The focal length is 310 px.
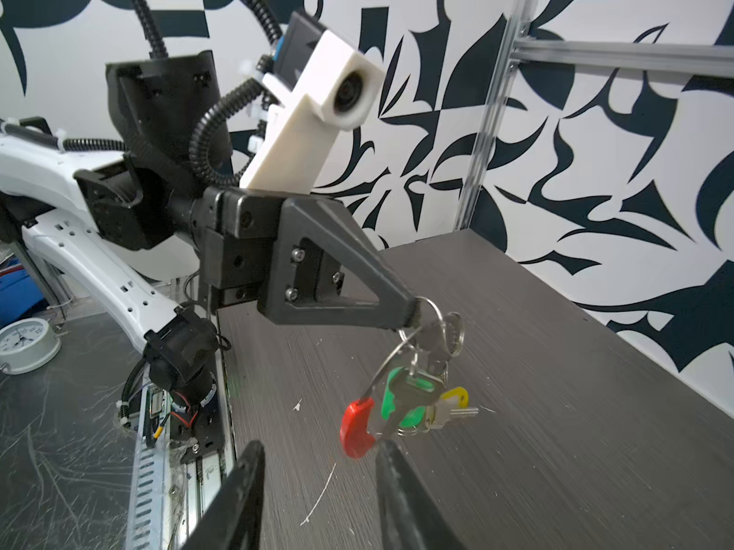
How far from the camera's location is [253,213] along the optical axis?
0.142 m

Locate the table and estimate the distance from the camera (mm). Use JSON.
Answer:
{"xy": [570, 429], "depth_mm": 497}

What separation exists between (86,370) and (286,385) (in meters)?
0.344

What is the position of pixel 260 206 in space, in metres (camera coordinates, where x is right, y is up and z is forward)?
(-0.052, 0.031, 0.145)

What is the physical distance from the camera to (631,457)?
0.477 m

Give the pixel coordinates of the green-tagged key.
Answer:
(426,383)

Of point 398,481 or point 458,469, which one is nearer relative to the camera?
point 398,481

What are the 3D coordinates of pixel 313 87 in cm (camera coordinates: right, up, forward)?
(-2.6, 8.2, 14.2)

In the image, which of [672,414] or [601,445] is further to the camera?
[672,414]

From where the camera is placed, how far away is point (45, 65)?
397mm

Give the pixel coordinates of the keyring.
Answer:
[405,400]

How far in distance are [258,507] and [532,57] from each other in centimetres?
87.0

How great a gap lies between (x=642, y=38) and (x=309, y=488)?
0.821 meters

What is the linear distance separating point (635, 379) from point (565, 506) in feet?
0.908

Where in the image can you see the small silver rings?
(453, 328)

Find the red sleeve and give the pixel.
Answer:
(355, 429)

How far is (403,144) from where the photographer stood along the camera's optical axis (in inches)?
30.12

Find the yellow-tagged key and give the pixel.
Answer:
(455, 393)

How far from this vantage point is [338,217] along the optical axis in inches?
6.55

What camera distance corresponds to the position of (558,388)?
1.797ft

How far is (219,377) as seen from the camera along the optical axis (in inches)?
19.04

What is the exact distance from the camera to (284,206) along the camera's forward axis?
15.3cm

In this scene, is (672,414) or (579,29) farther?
(579,29)
